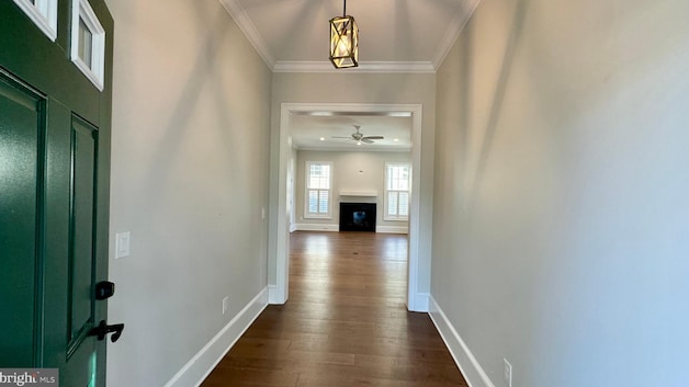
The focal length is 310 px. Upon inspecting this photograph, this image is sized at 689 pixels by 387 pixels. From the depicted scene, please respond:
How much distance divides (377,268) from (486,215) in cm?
385

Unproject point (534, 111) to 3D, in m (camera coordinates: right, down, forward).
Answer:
(0.90, -0.39, 1.48)

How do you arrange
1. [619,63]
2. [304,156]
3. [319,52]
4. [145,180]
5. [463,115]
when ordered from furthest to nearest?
[304,156] → [319,52] → [463,115] → [145,180] → [619,63]

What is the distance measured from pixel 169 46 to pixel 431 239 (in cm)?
300

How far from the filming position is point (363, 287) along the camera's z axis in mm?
4495

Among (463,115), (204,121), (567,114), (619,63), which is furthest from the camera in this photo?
(463,115)

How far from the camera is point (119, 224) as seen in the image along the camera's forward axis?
1.42 m

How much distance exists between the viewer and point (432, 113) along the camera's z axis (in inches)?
140

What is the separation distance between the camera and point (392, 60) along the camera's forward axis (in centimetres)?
347

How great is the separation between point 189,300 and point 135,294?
0.54m

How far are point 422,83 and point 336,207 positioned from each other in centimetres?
748

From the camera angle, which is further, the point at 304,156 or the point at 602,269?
the point at 304,156

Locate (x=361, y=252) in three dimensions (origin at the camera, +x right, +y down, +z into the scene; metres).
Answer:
(0.39, 1.33, 7.07)

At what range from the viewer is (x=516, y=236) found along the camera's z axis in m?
1.65

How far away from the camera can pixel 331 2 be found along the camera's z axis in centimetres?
246

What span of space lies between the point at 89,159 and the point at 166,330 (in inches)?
50.6

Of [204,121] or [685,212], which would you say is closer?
[685,212]

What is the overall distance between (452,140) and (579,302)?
1948 mm

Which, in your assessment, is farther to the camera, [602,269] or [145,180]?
[145,180]

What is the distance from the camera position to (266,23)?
2.83 meters

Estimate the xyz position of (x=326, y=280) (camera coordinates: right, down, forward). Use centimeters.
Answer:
(-28, 133, 484)

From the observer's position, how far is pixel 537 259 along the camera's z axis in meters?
1.44

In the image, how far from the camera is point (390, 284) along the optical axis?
4.68 metres
